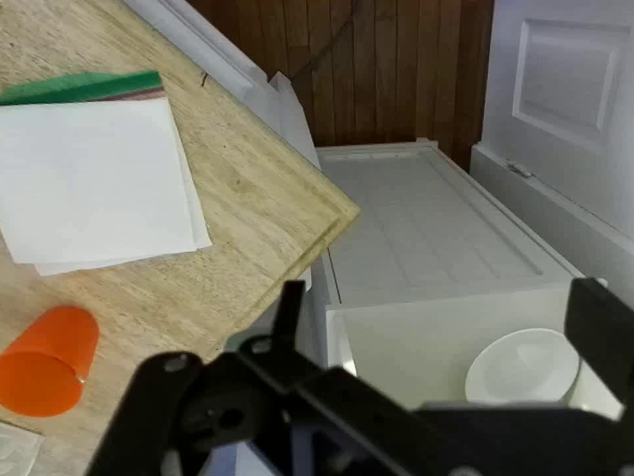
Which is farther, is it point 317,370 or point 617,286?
point 617,286

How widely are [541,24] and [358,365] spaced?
904 millimetres

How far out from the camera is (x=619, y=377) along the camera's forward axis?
0.125 meters

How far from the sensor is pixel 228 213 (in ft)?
1.548

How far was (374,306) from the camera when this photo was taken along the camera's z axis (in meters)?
0.629

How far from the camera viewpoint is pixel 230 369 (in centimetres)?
11.5

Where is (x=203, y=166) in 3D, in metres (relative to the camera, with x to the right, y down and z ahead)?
(-0.103, -0.065, 0.450)

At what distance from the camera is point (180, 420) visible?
9.4 cm

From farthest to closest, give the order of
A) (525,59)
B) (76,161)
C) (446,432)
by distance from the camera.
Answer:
(525,59), (76,161), (446,432)

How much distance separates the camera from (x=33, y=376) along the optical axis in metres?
0.446

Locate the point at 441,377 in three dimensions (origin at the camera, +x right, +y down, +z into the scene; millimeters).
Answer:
(181, 202, 691)

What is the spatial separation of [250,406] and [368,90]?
53.07 inches

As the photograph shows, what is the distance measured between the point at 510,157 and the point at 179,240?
1.038 m

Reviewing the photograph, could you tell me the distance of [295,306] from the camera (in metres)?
0.138

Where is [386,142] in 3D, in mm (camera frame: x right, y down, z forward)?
(209, -285, 1440)

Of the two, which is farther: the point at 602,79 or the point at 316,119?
the point at 316,119

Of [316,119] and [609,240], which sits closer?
[609,240]

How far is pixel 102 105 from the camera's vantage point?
416 mm

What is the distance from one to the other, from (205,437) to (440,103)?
141.8 cm

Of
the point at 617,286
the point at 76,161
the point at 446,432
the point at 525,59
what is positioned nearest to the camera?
the point at 446,432

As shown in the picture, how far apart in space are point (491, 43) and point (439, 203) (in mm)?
658

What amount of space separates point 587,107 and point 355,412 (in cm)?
103.7

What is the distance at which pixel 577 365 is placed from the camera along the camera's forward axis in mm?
671
